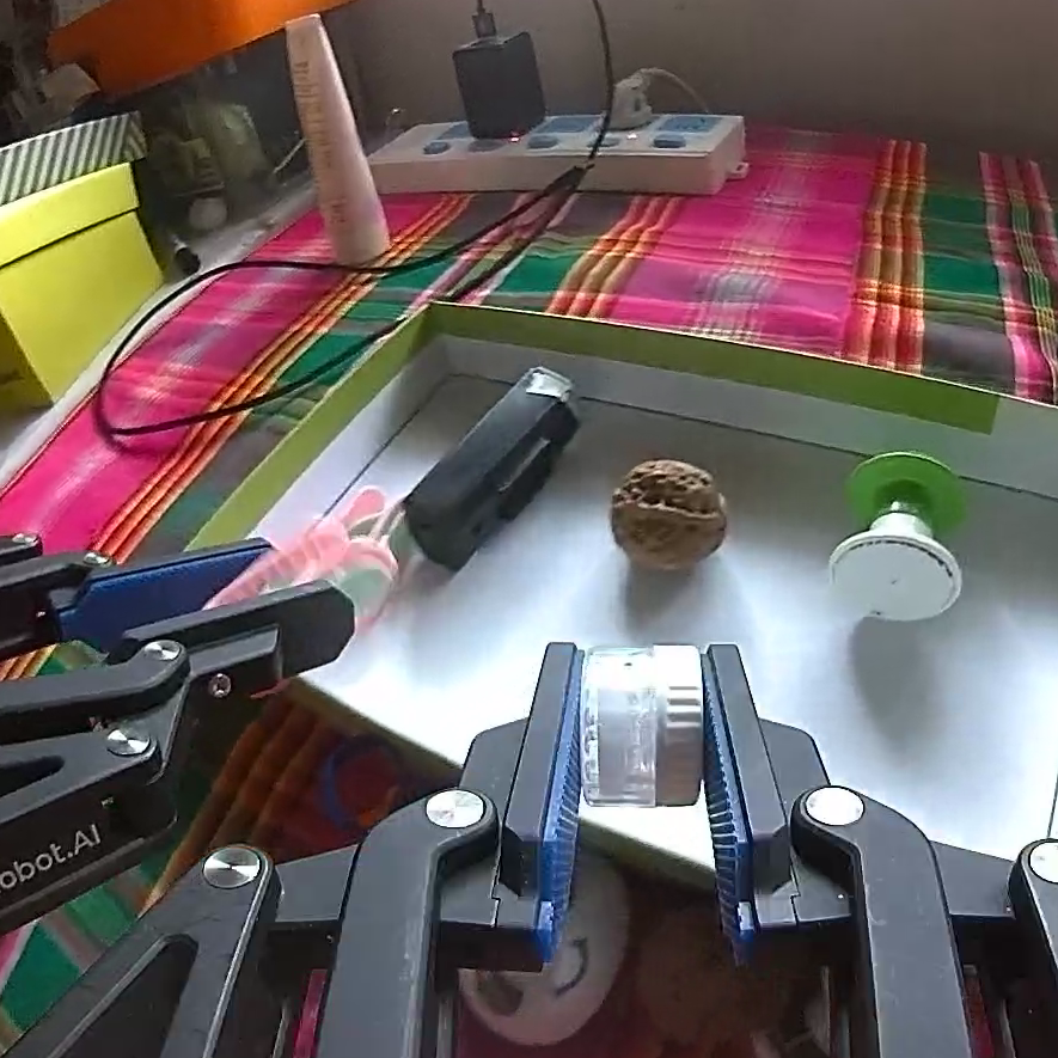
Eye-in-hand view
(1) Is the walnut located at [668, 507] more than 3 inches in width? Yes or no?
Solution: no
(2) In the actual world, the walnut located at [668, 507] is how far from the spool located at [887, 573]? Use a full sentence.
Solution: A string stretched from the walnut located at [668, 507] to the spool located at [887, 573] would measure 2.3 inches.
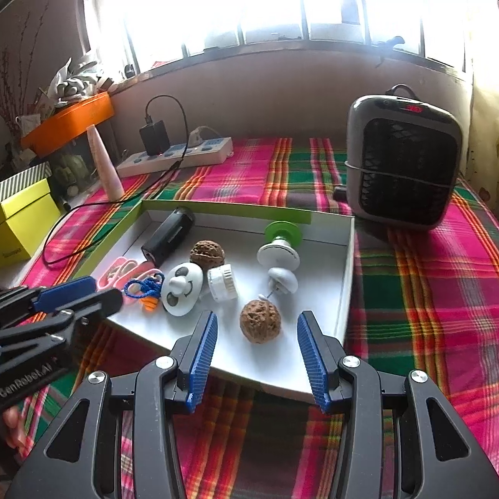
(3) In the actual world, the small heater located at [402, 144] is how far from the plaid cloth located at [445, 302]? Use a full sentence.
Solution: A string stretched from the small heater located at [402, 144] to the plaid cloth located at [445, 302] would measure 5.5 inches.
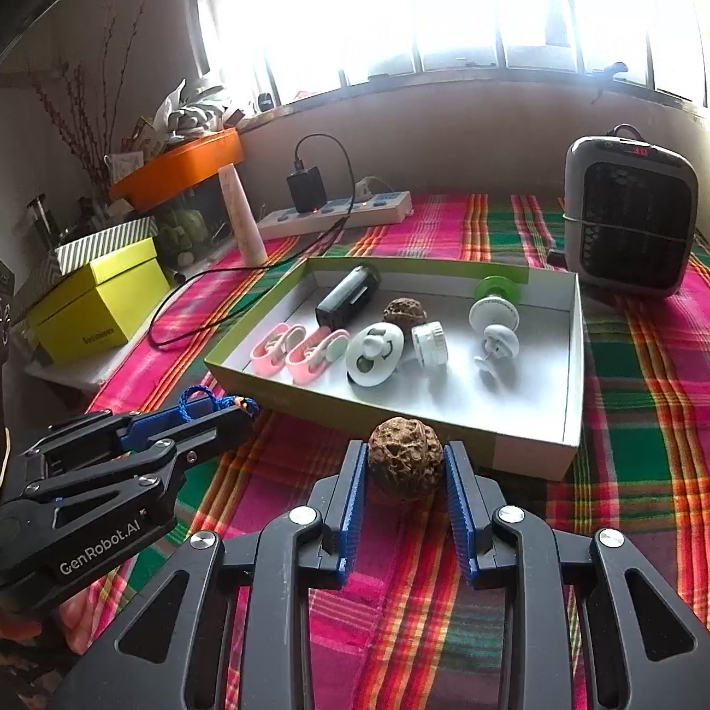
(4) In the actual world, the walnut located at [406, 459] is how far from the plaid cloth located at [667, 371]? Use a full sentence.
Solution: A string stretched from the walnut located at [406, 459] to the plaid cloth located at [667, 371] would measure 7.8 inches.
